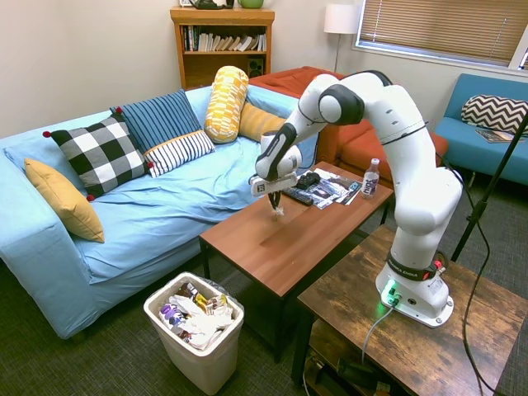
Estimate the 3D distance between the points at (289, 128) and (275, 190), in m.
0.386
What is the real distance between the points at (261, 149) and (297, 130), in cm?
25.8
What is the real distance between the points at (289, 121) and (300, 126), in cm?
4.2
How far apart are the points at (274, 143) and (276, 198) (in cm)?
36.2
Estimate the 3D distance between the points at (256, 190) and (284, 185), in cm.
12.3
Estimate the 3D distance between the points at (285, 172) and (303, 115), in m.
0.245
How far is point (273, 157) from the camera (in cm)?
108.4
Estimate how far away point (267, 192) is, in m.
1.335
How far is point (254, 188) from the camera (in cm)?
130.1
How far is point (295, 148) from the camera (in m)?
1.190
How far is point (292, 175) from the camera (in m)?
1.326
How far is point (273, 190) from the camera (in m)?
1.341
